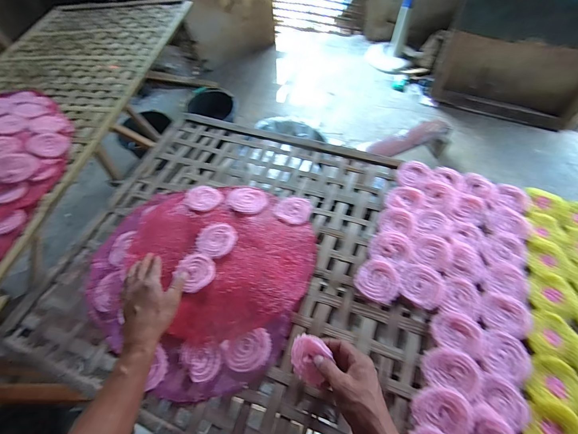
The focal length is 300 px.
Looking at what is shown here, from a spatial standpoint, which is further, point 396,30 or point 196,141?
point 396,30

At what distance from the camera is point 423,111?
1885 millimetres

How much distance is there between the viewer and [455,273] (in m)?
0.53

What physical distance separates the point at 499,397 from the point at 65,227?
2.04 m

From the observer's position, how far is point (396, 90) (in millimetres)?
2033

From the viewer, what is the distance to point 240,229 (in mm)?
605

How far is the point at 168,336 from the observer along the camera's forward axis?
0.52m

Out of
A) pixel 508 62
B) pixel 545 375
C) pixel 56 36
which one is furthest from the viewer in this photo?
pixel 508 62

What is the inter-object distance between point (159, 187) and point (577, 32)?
1.96 m

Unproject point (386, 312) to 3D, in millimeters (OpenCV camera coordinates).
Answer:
(166, 163, 515)

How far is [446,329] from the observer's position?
48.3 cm

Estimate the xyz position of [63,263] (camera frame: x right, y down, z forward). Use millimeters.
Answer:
(-462, 95, 620)

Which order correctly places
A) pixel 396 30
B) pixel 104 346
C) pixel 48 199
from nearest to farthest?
pixel 104 346 < pixel 48 199 < pixel 396 30

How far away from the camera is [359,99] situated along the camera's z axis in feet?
6.66

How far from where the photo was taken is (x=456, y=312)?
49.5cm

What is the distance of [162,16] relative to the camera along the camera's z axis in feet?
3.35

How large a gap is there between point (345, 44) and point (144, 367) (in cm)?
251.0

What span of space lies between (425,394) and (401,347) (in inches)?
2.78

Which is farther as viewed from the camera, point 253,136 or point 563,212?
point 253,136

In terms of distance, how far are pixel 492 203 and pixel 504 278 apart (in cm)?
16.7

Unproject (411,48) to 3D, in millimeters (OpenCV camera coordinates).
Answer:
(857, -1171, 2104)

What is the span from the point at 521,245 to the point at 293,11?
245.8cm
